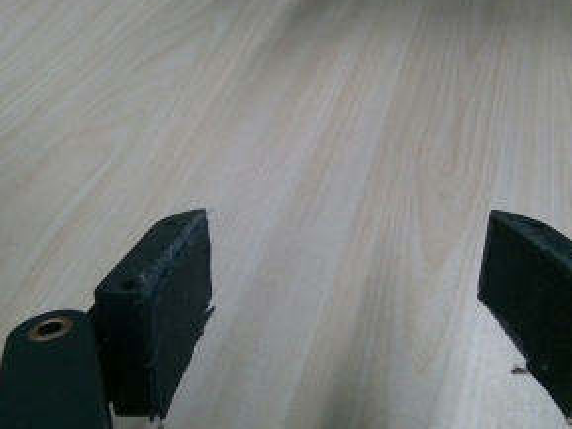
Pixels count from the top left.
camera to the spot at x=278, y=323 distance pls -> 159 millimetres.
The spot at x=438, y=20 is further than the spot at x=527, y=372 by how much? -> 141 millimetres.
Say whether the spot at x=248, y=10 sits closer to the lens than the spot at x=171, y=325 does. -> No.
Could you tell me how far apart the spot at x=527, y=372 and the spot at x=327, y=333 really are? -> 70 millimetres.
